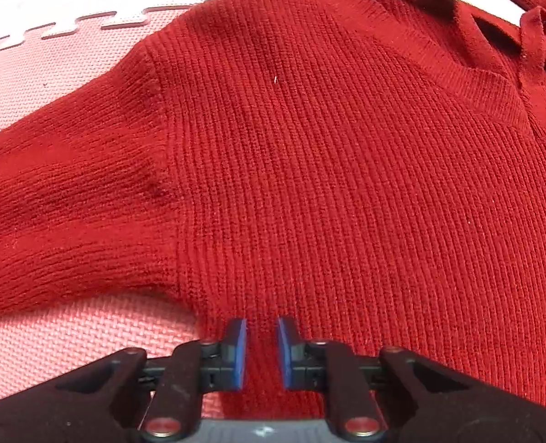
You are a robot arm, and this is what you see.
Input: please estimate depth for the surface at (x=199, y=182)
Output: 184 mm or so.
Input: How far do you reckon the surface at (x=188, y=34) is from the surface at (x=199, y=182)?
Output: That's roughly 124 mm.
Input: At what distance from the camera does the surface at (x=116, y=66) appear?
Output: I'd say 213 mm.
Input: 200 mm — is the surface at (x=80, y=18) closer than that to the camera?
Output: No.
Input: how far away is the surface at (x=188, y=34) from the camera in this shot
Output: The camera is 215 mm from the surface at (x=188, y=34).
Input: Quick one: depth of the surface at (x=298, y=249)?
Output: I'd say 171 mm.
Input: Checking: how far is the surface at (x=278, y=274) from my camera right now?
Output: 167 mm or so.
